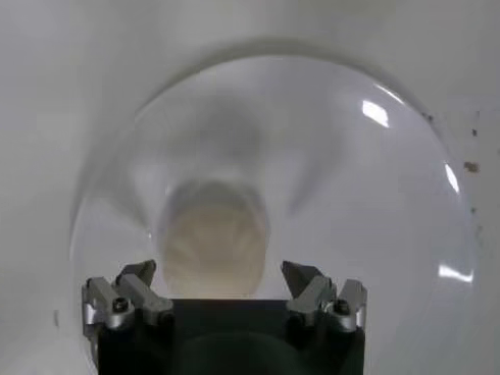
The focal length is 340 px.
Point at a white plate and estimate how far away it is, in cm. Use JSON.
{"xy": [285, 124], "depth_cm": 26.6}
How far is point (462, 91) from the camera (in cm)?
28.7
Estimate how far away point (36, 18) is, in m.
0.252
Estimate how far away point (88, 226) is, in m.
0.247
